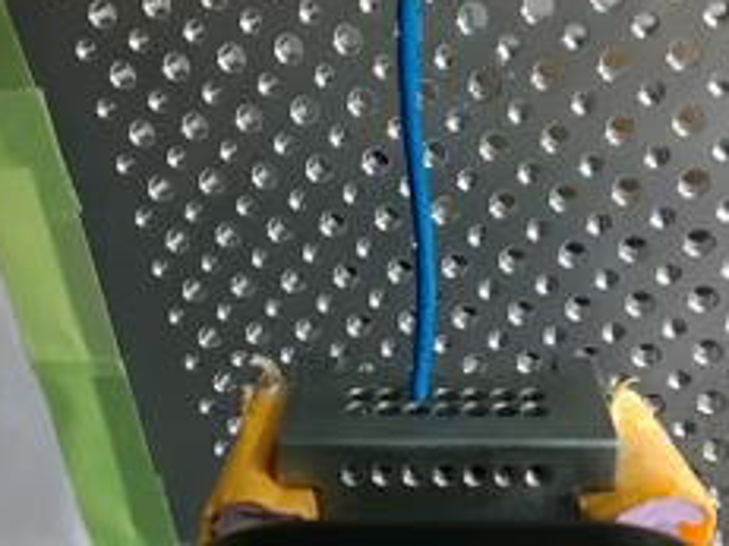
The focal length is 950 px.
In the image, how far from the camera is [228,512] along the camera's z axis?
0.371 feet

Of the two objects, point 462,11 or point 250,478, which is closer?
point 250,478

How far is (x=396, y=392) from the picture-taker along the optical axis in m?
0.122

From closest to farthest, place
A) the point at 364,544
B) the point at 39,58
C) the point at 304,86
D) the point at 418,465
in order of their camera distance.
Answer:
the point at 364,544, the point at 418,465, the point at 304,86, the point at 39,58

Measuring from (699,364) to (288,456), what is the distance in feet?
0.774

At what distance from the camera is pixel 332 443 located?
11.3cm

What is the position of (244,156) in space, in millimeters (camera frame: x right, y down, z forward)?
(-41, -40, 328)

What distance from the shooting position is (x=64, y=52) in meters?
0.329

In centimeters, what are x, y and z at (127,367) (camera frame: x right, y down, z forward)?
(-9.3, 3.7, 38.1)

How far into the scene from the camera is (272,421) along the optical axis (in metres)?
0.125

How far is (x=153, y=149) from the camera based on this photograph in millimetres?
336

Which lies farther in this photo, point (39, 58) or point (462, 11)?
point (39, 58)

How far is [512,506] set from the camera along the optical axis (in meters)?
0.114

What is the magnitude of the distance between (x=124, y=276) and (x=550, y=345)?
0.160 m

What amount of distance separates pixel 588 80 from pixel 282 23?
97 millimetres

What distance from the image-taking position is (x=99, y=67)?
328 millimetres

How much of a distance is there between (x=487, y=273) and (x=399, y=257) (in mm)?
31

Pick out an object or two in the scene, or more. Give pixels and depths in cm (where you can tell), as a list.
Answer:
- grey connector (446, 424): 11.5 cm
- blue cable (421, 206)
